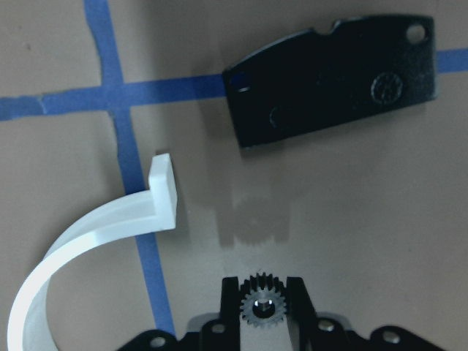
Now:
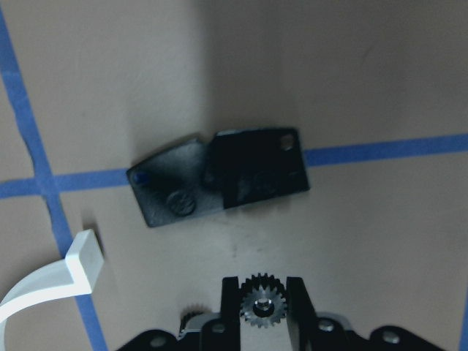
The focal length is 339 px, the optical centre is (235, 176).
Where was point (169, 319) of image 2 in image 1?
[246, 271]
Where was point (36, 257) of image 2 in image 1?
[94, 193]
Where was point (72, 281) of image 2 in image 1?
[153, 213]
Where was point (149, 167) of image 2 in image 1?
[251, 66]
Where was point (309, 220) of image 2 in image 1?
[420, 145]
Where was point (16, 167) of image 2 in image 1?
[79, 72]
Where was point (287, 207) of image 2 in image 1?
[397, 128]
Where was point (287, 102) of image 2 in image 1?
out of view
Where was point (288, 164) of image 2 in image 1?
[415, 65]
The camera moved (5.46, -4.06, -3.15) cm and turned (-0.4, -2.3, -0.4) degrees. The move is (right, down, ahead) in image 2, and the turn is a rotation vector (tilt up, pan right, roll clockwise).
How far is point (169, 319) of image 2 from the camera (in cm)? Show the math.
Match in image 1: (246, 271)
Lens distortion: small
Without the rotation = (246, 271) rotated by (0.4, 2.3, 0.4) degrees = (259, 269)
Shift in x = 259 - 169 = 90 px
Pixels from centre = 259 - 235 = 24 px
Depth = (focal length × move right - pixels from centre × move ahead) / shift = (339 × 5.46 - 24 × (-3.15)) / 90 = (1850.94 - (-75.6)) / 90 = 1926.54 / 90 = 21.4 cm
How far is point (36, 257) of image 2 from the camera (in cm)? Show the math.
Match in image 1: (94, 193)
Lens distortion: small
Without the rotation = (94, 193) rotated by (0.4, 2.3, 0.4) degrees = (110, 189)
Shift in x = 110 - 36 = 74 px
Pixels from centre = 110 - 235 = -125 px
Depth = (focal length × move right - pixels from centre × move ahead) / shift = (339 × 5.46 - (-125) × (-3.15)) / 74 = (1850.94 - 393.75) / 74 = 1457.19 / 74 = 19.7 cm
